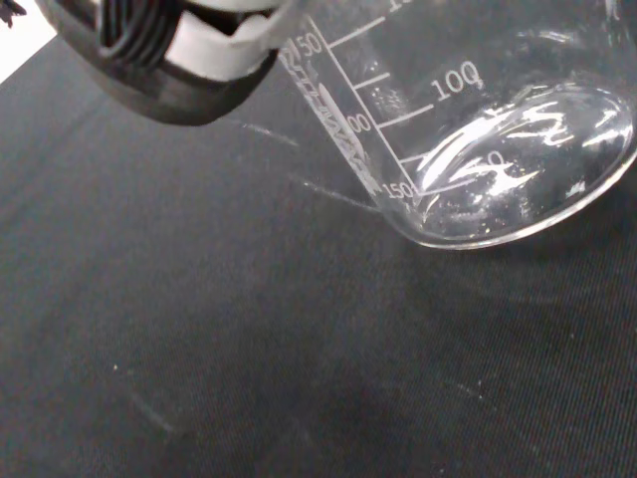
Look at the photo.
how far away is the surface at (209, 449) from the camera in this shot
(A) 12.2 inches (B) 5.8 inches
-> (B)
depth of the surface at (396, 385)
(A) 5.3 inches (B) 3.0 inches (C) 9.3 inches
-> (A)
How far is the surface at (48, 276) from me, looking through this camera?
(A) 9.8 inches (B) 20.9 inches (C) 4.6 inches (D) 44.7 inches
-> (A)
Next, the distance between the surface at (186, 166) and the surface at (396, 385).
(A) 9.9 inches (B) 6.2 inches (C) 25.1 inches (D) 15.8 inches
-> (B)
